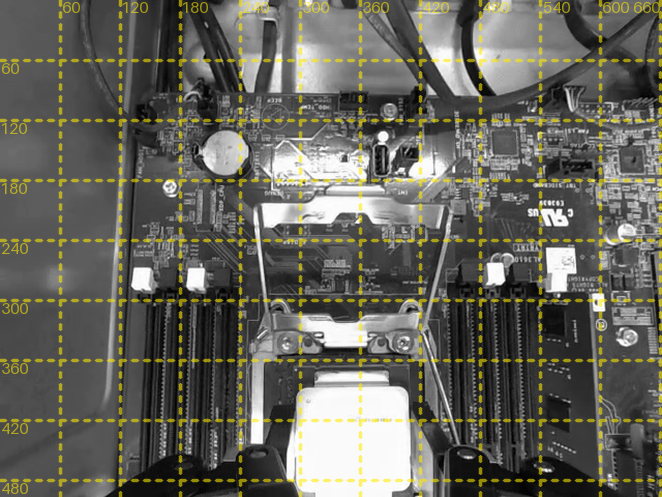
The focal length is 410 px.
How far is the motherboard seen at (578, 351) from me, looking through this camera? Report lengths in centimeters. 14.5 cm.
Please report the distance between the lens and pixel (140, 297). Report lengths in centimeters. 15.8 cm.
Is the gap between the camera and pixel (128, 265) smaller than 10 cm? No.
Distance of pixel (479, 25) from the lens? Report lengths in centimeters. 20.4 cm.
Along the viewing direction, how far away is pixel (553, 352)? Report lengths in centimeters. 15.5 cm.
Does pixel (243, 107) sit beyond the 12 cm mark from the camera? Yes.
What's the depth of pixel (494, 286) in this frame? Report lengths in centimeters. 16.1 cm.
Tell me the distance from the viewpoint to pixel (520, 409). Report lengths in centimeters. 16.4 cm.
